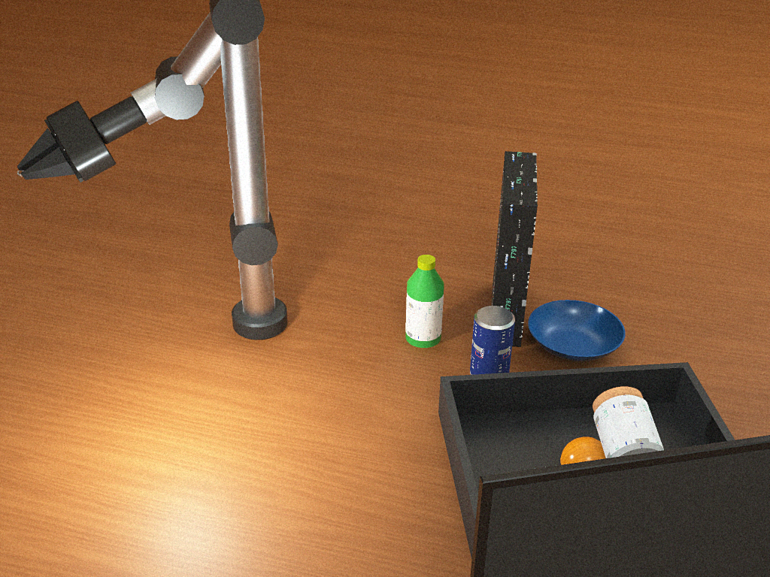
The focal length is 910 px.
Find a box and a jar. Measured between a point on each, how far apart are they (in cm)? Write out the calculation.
Box: pixel (515, 236), depth: about 148.9 cm
Jar: pixel (625, 423), depth: about 126.1 cm
Gap across the image: about 29.6 cm
Depth gap = 148.9 - 126.1 = 22.8 cm
Straight-line distance = sqrt(gap across the image^2 + depth gap^2) = sqrt(29.6^2 + 22.8^2) = 37.4 cm
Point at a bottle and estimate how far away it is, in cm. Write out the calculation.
Location: (424, 304)
Edge pixels: (407, 300), (442, 301)
Span in the image = sqrt((442 - 407)^2 + (301 - 300)^2) = 35 px
True span: about 6.0 cm
Distance = focal length * true span / span in the image = 910 * 6.0 / 35 = 156.0 cm
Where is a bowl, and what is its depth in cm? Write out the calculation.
Location: (576, 330)
Edge pixels: (530, 330), (624, 330)
Span in the image = 624 - 530 = 94 px
True span: about 16.3 cm
Distance = focal length * true span / span in the image = 910 * 16.3 / 94 = 157.8 cm
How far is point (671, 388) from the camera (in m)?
1.47
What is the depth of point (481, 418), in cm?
145.1
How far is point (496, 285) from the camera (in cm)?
154.6
